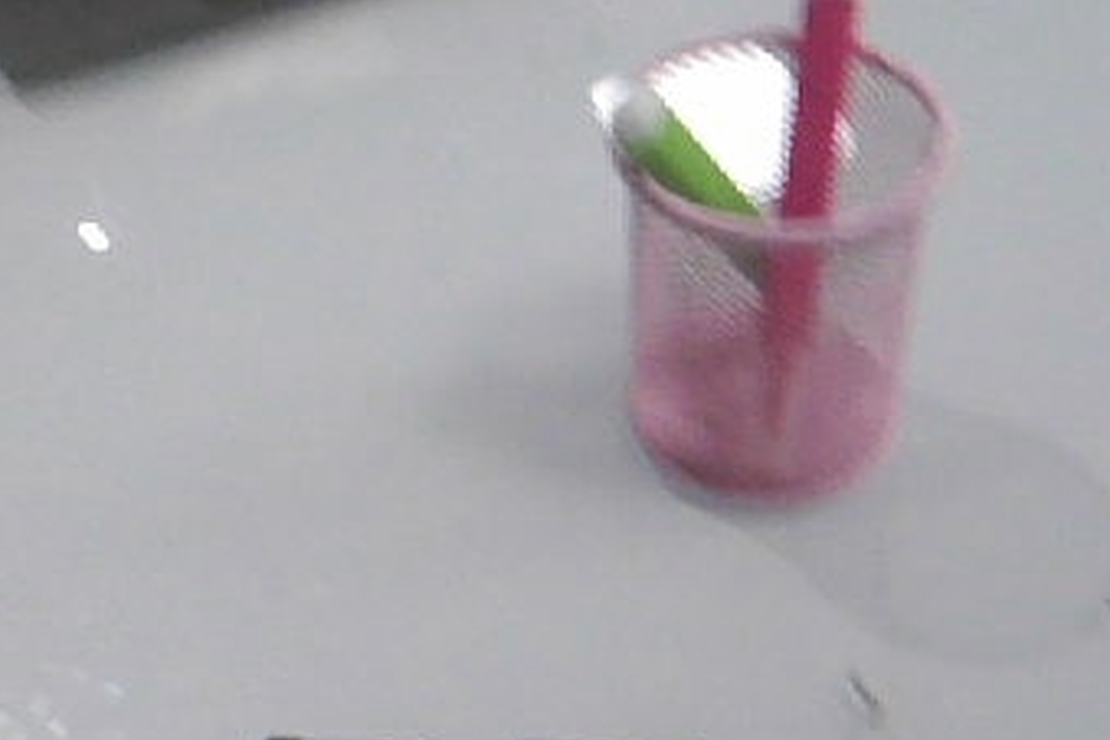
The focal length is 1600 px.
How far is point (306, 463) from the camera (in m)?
0.489
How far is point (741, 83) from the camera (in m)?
0.454
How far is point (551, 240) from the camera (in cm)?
55.4
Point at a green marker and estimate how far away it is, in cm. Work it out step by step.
Pixel: (649, 132)
Edge pixels: (611, 88), (717, 208)
Size in pixels = √((717 - 611)² + (208 - 88)²) = 160 px
Real size ≈ 4.2 cm
Distance = focal length · real size / size in pixels = 1600 · 4.2 / 160 = 42.0 cm
